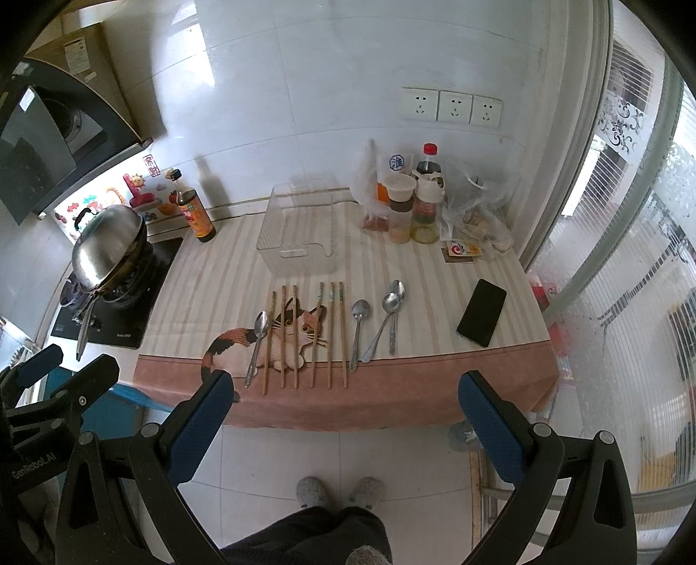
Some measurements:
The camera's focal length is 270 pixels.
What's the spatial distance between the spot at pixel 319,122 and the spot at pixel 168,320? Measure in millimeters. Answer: 596 millimetres
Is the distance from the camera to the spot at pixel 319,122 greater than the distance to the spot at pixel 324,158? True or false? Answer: false
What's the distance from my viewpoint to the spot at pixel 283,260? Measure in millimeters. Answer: 551 millimetres
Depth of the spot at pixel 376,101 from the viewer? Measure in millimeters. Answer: 482 millimetres
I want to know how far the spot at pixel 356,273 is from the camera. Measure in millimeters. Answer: 584 millimetres
